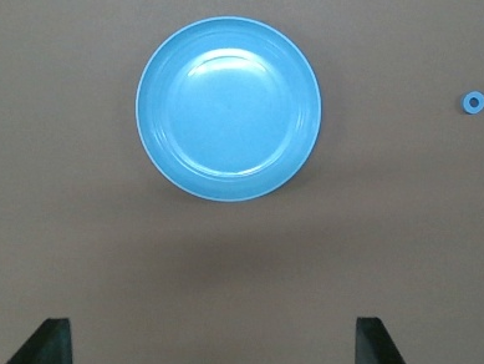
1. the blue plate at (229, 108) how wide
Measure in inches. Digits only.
7.8
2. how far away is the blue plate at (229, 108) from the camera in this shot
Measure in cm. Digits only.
53.3
